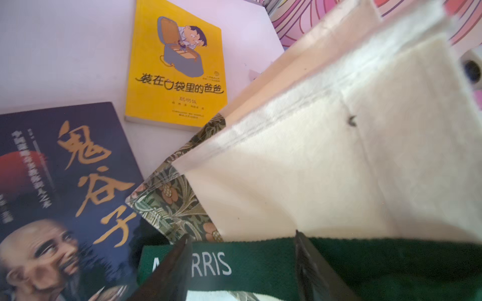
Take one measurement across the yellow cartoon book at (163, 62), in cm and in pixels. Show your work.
True size ≈ 14.5 cm
Edge pixels: (130, 59), (224, 70)
Size in pixels = √((224 - 130)² + (70 - 59)²) = 95 px
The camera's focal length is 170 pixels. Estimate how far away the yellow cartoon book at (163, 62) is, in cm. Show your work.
Depth = focal length · true size / size in pixels = 170 · 14.5 / 95 = 25.9 cm
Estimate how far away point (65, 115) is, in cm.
17.2
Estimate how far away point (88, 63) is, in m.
0.204
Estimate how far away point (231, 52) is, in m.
0.366
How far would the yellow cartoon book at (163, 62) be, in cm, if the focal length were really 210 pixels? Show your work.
Depth = focal length · true size / size in pixels = 210 · 14.5 / 95 = 32.1 cm
